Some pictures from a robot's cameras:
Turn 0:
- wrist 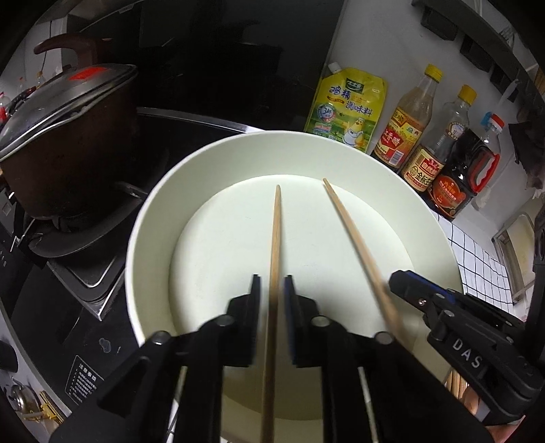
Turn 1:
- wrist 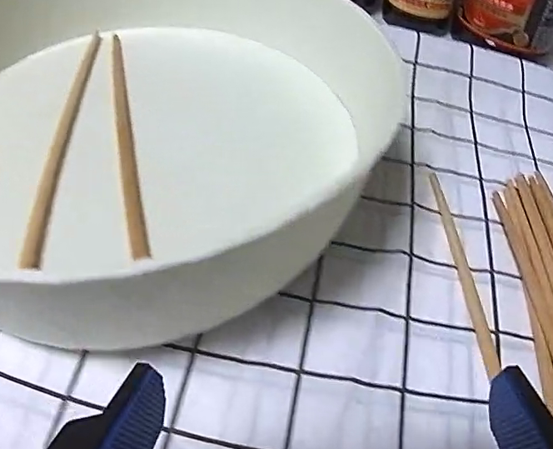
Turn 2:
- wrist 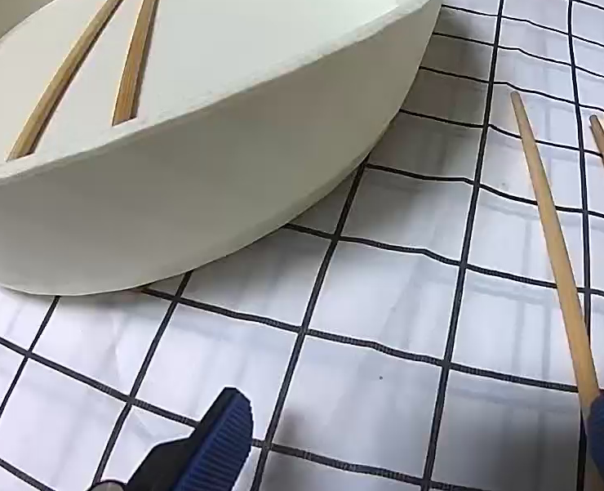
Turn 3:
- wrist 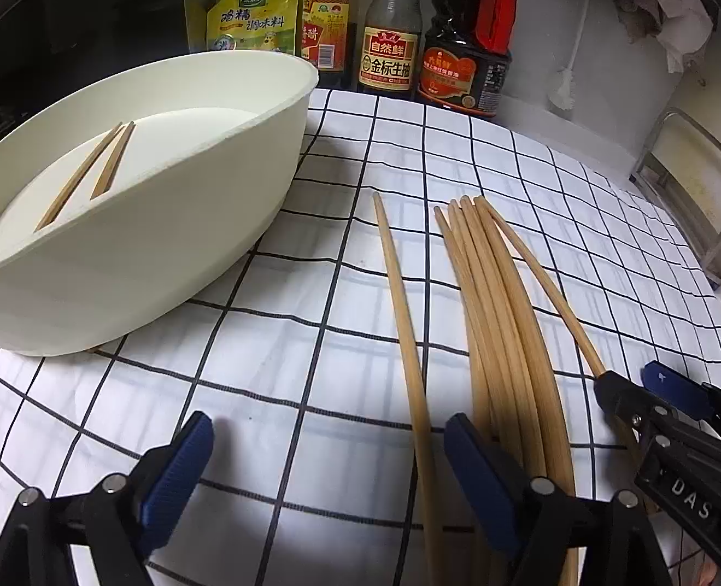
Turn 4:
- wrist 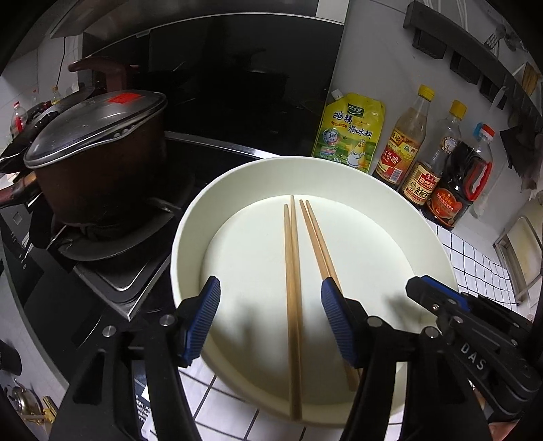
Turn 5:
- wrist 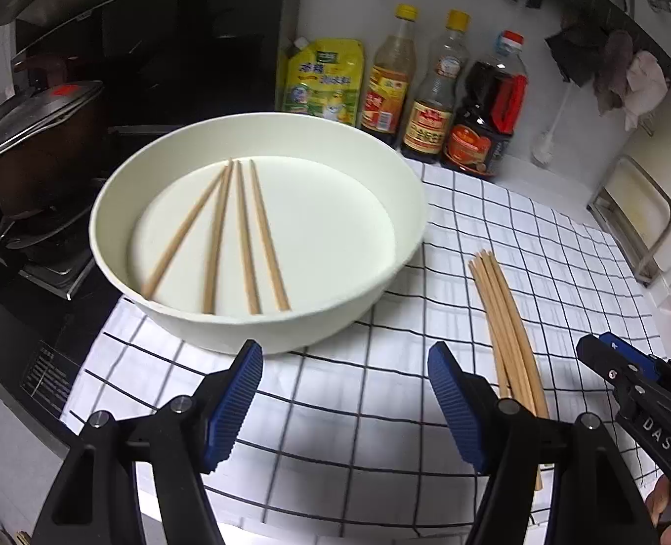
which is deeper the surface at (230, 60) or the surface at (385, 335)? The surface at (230, 60).
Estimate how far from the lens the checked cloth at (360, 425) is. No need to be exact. 0.19 metres.
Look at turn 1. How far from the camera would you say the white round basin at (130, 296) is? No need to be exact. 0.16 metres.
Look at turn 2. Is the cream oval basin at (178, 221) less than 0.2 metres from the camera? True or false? True.
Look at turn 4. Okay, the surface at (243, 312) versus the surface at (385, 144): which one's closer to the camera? The surface at (243, 312).
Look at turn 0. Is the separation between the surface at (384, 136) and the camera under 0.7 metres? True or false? True.
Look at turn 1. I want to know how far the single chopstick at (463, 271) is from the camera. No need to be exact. 0.26 metres.
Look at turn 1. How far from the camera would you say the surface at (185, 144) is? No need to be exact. 0.28 metres.
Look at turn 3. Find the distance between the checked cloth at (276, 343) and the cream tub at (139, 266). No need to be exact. 0.07 metres.
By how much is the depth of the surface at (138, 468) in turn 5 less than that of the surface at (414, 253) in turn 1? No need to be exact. 0.13 metres.
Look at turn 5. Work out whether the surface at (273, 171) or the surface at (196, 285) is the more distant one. The surface at (273, 171).
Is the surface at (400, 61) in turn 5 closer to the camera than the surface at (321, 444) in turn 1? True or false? False.
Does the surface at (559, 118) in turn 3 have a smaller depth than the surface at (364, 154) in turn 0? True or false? False.
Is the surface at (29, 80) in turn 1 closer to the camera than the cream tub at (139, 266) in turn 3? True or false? False.
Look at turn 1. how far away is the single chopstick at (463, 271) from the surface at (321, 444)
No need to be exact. 0.12 metres.
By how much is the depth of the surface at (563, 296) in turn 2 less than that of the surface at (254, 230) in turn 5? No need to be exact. 0.11 metres.
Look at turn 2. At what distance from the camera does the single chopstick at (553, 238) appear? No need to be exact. 0.17 metres.
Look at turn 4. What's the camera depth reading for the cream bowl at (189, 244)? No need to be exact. 0.17 metres.
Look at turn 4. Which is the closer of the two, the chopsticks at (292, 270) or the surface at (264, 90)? The chopsticks at (292, 270).
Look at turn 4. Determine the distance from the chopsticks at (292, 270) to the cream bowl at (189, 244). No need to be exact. 0.10 metres.
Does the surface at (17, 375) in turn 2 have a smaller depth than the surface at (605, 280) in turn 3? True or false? True.
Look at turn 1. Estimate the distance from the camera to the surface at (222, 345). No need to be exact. 0.22 metres.
